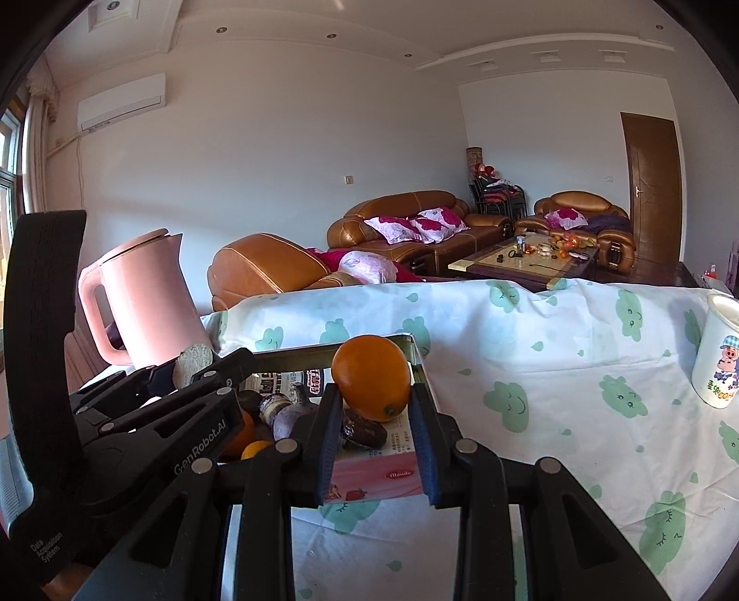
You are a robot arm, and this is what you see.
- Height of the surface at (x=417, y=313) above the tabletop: 39 mm
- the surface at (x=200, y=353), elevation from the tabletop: 116 mm
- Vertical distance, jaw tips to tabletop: 97 mm
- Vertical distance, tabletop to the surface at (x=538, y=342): 18 mm
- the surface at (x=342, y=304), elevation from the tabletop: 48 mm
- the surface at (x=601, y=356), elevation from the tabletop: 0 mm
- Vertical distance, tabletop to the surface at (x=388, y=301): 51 mm
